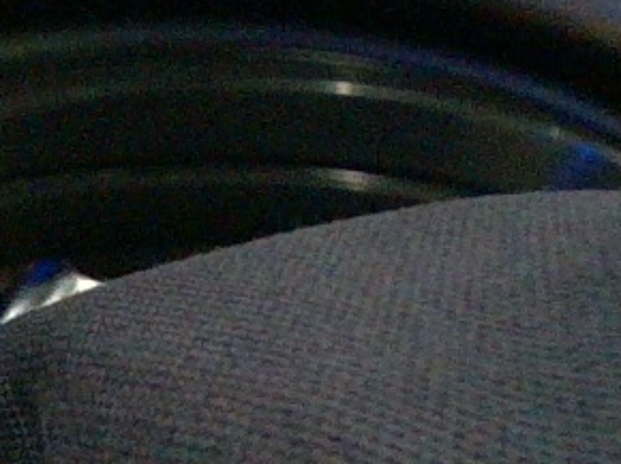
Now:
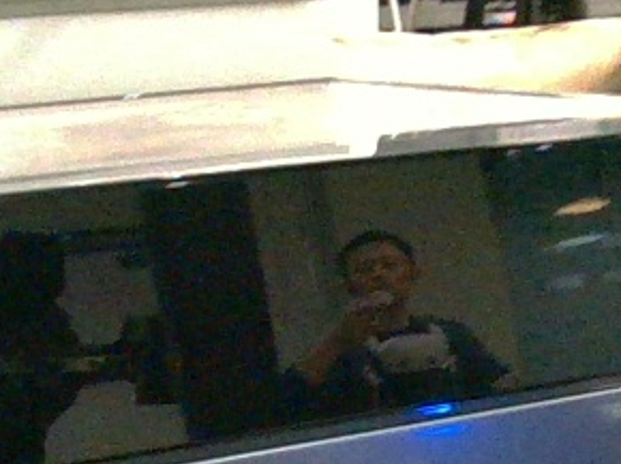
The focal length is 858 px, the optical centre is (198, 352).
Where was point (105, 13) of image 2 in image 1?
out of view
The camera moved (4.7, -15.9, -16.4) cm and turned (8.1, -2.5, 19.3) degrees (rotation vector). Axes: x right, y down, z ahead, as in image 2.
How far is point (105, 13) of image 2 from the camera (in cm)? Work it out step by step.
Match in image 1: out of view, so can't triangulate
Depth by eye ~ 69.9 cm
